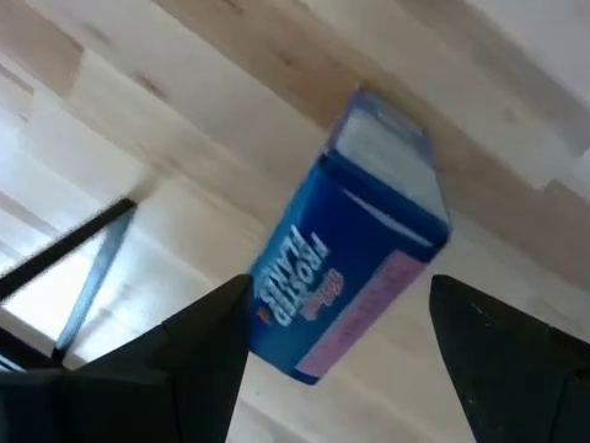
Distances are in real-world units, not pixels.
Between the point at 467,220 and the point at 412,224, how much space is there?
14.1 centimetres

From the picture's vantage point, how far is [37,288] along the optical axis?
331mm

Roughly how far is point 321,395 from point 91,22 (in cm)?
29.2

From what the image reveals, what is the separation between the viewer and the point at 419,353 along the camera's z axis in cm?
26.9

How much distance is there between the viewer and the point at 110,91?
0.786 feet

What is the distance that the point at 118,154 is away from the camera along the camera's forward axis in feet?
0.84

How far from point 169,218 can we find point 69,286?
0.12 metres

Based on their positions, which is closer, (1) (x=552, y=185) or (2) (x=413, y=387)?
(1) (x=552, y=185)

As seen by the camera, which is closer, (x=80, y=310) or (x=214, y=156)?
(x=214, y=156)

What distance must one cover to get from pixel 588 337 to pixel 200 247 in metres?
0.25

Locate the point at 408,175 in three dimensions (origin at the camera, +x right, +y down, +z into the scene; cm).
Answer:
(3.3, -1.3, 11.5)

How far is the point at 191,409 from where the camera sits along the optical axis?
0.216ft

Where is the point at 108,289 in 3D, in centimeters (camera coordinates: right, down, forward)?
(-14.4, 5.3, 31.2)

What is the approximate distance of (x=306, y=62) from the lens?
206mm

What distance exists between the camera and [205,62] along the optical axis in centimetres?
21.8

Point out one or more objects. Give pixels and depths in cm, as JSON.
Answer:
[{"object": "blue box", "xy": [346, 234], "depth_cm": 10.1}]

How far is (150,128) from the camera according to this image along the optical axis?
0.800 ft

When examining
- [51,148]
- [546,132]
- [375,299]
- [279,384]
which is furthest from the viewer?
[279,384]
